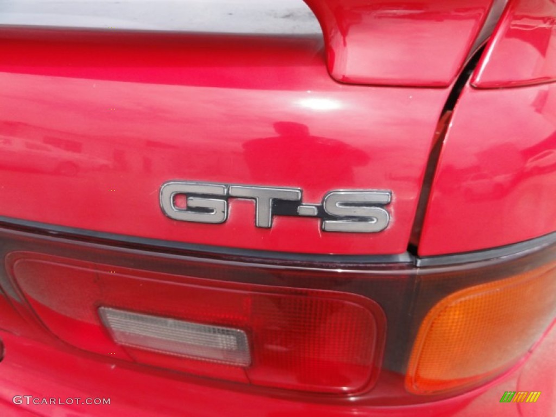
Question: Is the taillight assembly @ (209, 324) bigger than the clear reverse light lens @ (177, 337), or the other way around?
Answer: the taillight assembly

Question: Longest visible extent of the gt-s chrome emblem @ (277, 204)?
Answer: 14.9 centimetres

